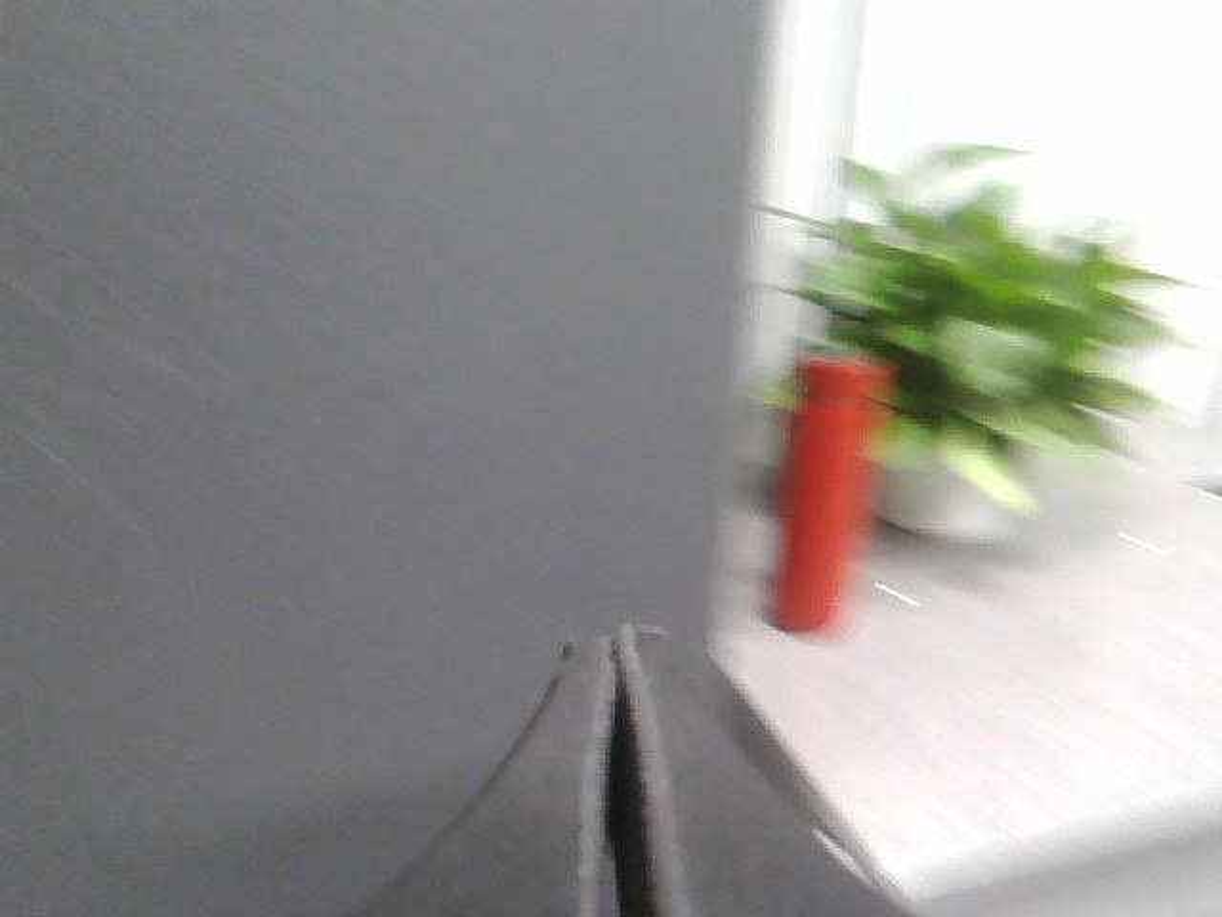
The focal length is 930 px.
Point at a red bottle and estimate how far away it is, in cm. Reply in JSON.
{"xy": [829, 469], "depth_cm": 68.0}
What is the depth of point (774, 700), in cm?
64.5
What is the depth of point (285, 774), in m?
0.380
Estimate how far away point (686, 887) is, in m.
0.065
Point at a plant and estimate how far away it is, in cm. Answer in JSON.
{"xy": [1003, 323], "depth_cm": 80.6}
